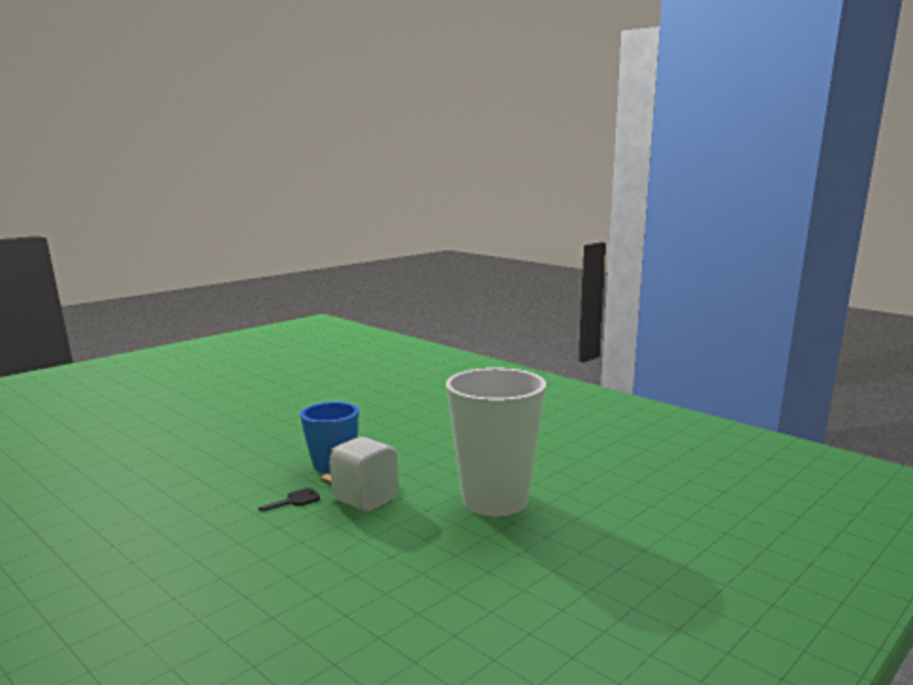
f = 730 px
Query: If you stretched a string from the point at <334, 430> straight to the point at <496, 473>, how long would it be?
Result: around 14.6 centimeters
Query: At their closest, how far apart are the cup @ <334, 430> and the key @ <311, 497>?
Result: around 3.2 centimeters
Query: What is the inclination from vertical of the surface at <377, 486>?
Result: around 0°
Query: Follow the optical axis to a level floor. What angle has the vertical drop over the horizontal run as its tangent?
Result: around 15°
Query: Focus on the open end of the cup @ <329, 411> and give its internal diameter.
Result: around 4.1 centimeters
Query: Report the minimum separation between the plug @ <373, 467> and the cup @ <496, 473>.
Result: around 4.4 centimeters
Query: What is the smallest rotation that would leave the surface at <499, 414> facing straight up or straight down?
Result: around 83°
